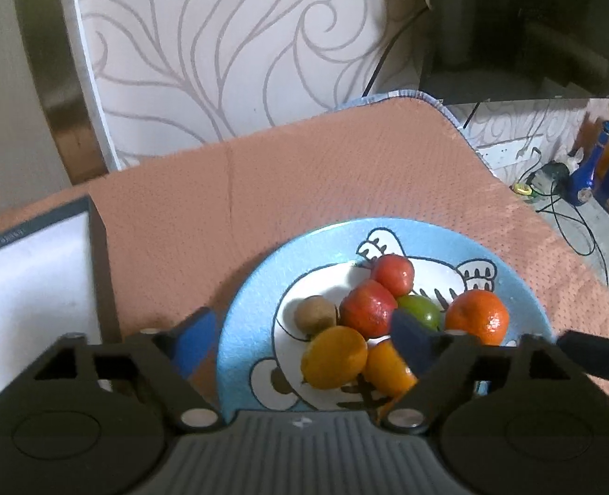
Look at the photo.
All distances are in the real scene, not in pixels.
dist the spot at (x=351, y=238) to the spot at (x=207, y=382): 5 inches
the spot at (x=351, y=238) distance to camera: 10 inches
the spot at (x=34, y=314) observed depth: 8 inches
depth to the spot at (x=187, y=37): 14 inches
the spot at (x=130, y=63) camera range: 14 inches
